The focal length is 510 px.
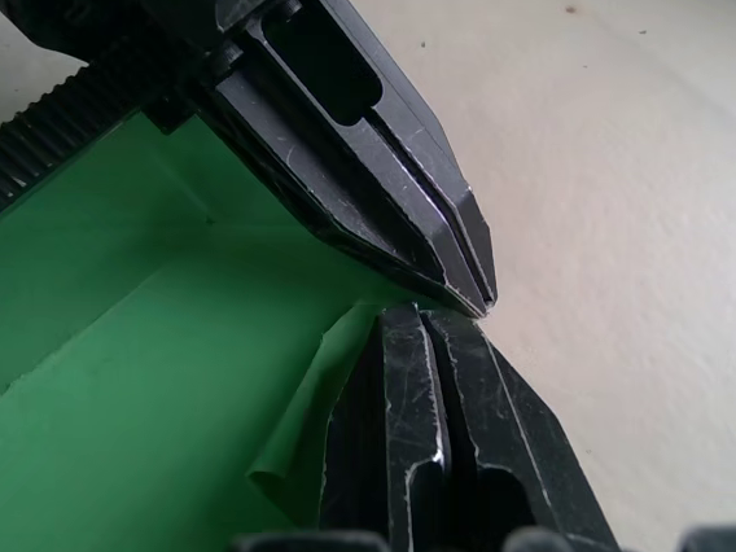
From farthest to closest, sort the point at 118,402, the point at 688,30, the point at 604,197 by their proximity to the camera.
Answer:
the point at 688,30
the point at 604,197
the point at 118,402

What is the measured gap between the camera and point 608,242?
124mm

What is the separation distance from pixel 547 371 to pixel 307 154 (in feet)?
0.223

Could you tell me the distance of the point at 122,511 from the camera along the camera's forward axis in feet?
0.307

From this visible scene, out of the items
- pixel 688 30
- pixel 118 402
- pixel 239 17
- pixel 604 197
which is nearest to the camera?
pixel 239 17

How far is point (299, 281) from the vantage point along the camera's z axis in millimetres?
115

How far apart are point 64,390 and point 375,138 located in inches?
3.08

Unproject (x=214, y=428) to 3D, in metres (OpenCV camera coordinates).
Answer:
(-0.029, 0.029, 0.098)

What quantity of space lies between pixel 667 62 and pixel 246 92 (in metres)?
0.137

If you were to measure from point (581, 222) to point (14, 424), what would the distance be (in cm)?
13.2

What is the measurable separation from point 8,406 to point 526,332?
0.352ft

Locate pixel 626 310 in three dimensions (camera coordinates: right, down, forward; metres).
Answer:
(0.061, 0.008, 0.116)

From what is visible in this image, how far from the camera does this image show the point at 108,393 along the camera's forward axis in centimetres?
10.1

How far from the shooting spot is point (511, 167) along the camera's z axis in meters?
0.133

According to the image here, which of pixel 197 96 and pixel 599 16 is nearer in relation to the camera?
pixel 197 96

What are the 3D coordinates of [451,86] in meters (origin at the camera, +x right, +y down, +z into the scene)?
(0.024, -0.055, 0.145)

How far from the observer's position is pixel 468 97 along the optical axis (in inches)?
5.62

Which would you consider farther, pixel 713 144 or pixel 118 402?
pixel 713 144

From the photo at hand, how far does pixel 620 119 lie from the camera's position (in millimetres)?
141

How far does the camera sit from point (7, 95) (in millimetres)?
136

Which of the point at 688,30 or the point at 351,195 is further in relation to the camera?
the point at 688,30

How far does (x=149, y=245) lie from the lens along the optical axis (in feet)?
0.387

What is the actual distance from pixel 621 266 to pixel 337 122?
7.8 cm
